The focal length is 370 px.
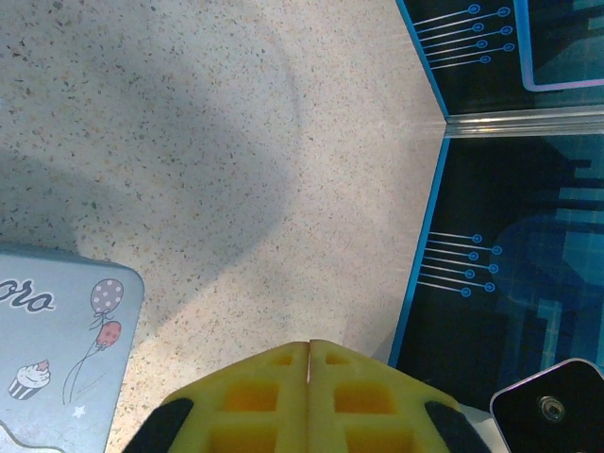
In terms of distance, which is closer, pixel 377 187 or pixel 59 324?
pixel 59 324

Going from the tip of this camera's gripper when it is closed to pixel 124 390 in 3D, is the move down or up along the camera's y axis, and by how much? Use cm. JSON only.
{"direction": "down", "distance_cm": 8.7}

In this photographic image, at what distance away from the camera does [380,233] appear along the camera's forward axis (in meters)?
0.582

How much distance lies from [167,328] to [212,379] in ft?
0.807

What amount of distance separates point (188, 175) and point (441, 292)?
23.35 inches

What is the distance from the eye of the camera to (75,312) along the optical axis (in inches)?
6.52

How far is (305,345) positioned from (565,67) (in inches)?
29.50

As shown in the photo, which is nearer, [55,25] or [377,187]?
[55,25]

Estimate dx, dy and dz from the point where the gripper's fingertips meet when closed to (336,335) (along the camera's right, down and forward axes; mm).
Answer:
(46, 116, 412)

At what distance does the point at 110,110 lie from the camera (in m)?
0.241

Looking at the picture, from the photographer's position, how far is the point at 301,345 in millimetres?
85

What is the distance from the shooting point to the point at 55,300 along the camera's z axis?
0.159 meters

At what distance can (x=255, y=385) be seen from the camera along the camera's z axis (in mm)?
70

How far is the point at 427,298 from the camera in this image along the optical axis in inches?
28.96

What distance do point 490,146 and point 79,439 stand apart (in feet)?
2.749

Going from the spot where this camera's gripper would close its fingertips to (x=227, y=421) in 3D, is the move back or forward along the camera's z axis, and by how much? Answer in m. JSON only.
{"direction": "back", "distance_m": 0.035}

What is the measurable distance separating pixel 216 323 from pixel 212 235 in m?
0.081

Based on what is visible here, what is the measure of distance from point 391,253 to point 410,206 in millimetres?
105

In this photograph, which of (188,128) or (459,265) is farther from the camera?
(459,265)

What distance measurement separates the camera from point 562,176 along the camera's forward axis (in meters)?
0.684

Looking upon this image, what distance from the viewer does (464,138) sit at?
0.820 meters

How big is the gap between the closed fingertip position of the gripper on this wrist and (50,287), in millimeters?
127

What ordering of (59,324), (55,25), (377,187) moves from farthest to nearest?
1. (377,187)
2. (55,25)
3. (59,324)

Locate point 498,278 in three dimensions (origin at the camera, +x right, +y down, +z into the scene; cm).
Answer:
(36.7, 9.9, 68.1)

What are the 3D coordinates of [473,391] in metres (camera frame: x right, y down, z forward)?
(0.300, 0.289, 0.638)

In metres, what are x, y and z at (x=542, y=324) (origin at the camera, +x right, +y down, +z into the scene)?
(0.409, 0.167, 0.620)

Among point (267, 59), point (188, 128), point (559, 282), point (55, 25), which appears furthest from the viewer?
point (559, 282)
